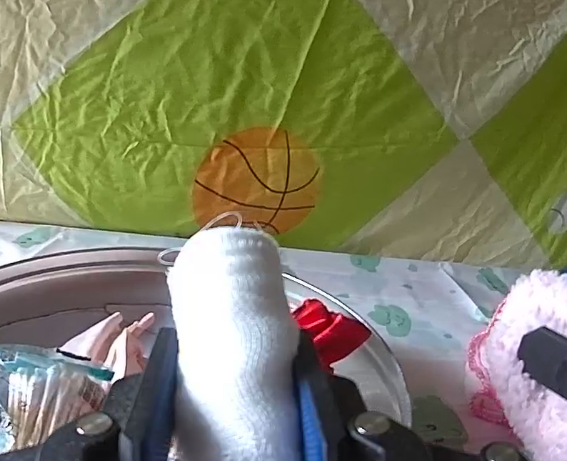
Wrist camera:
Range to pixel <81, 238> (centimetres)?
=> ~49.6 cm
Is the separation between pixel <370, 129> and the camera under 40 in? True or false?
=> True
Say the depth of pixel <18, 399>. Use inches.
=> ~6.2 in
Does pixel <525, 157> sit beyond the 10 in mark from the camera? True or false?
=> True
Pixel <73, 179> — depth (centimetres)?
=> ~47.6 cm
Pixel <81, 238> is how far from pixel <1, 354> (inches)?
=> ~13.8 in
